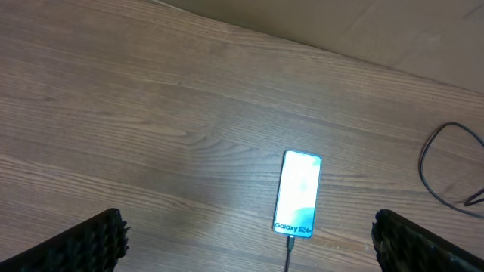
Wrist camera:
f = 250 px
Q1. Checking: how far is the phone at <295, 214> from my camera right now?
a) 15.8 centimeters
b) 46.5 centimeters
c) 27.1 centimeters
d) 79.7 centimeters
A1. b

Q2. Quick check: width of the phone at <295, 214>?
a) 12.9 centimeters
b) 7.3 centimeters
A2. b

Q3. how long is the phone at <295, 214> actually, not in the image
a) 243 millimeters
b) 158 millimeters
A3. b

